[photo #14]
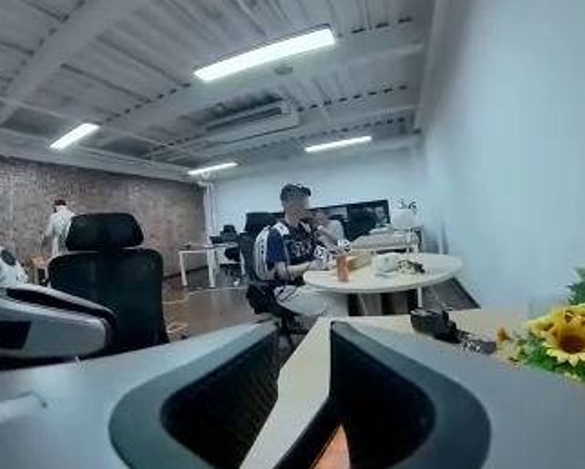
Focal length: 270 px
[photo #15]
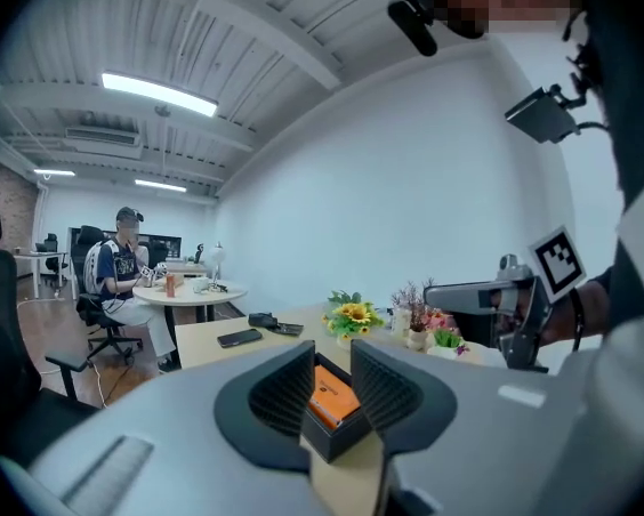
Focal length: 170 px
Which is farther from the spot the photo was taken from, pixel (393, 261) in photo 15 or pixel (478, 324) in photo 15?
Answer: Pixel (393, 261) in photo 15 is deeper.
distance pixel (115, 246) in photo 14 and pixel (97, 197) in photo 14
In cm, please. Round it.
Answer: About 393 cm apart.
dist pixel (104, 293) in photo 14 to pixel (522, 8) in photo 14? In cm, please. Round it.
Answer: About 225 cm apart.
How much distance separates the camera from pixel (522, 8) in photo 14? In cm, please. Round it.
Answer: 72 cm.
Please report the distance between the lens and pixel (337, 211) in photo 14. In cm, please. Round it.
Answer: I'd say 470 cm.
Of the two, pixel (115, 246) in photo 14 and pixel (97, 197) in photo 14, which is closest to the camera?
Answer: Pixel (115, 246) in photo 14.
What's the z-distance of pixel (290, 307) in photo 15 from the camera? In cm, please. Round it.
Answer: Approximately 177 cm.
